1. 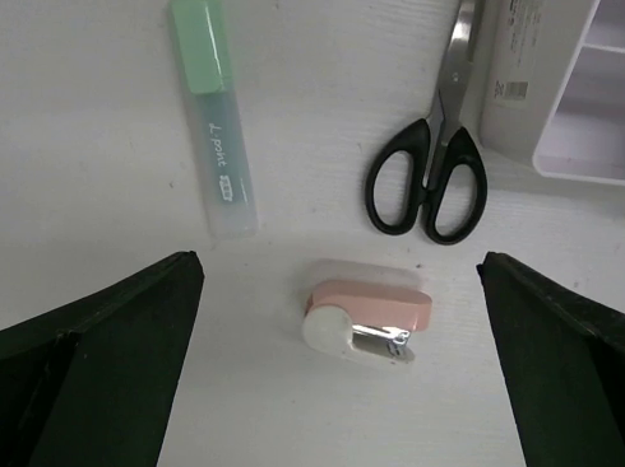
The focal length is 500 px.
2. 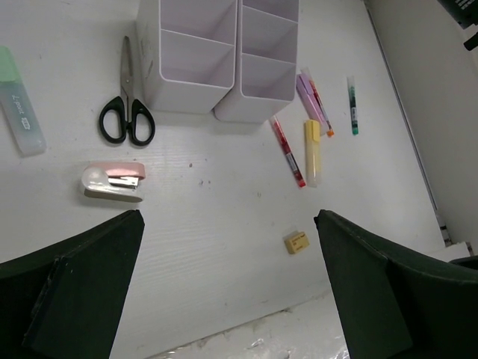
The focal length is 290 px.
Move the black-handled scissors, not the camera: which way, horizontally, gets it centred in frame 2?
right
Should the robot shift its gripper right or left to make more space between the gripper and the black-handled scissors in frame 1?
left
